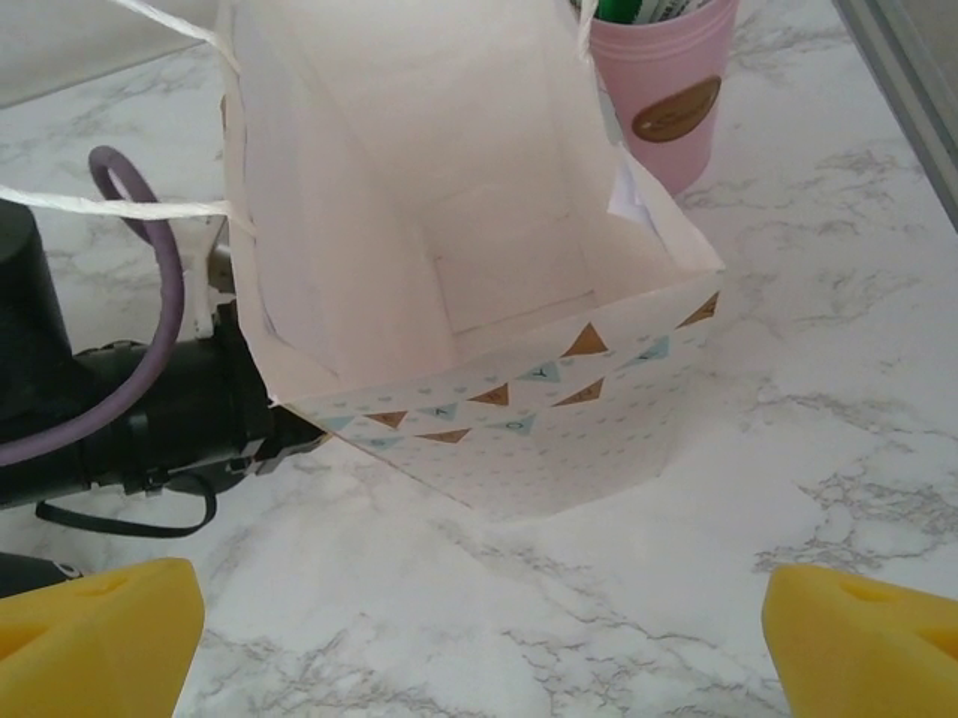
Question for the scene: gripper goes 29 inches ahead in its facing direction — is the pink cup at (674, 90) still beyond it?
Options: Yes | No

No

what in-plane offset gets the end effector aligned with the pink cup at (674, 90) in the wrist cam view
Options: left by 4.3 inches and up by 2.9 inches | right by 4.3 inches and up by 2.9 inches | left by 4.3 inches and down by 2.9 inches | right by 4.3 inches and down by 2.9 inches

right by 4.3 inches and up by 2.9 inches

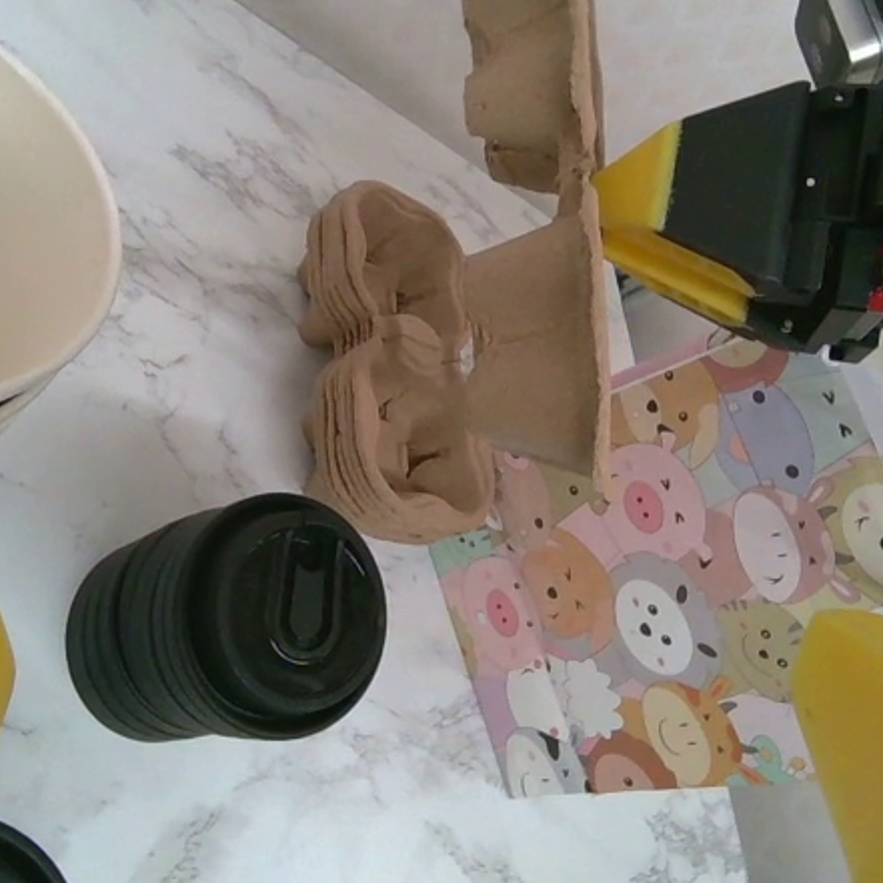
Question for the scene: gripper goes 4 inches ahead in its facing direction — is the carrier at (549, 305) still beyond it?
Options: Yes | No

Yes

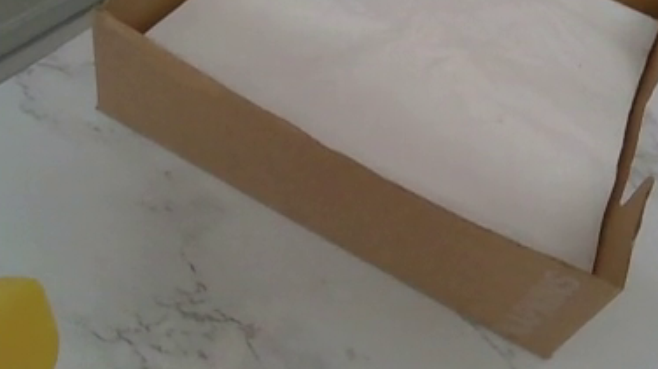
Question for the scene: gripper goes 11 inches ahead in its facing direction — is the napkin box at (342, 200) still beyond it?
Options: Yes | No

No

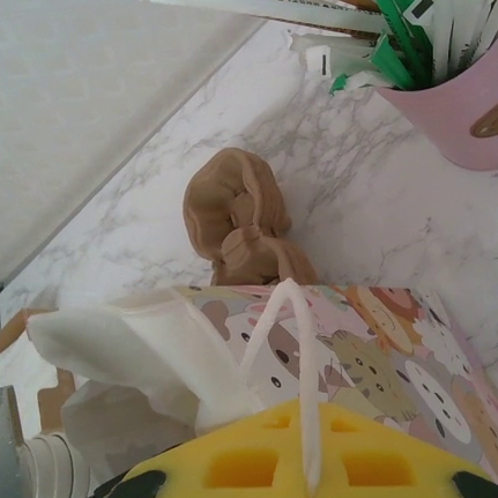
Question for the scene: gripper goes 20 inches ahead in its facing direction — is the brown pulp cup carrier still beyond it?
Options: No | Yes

No

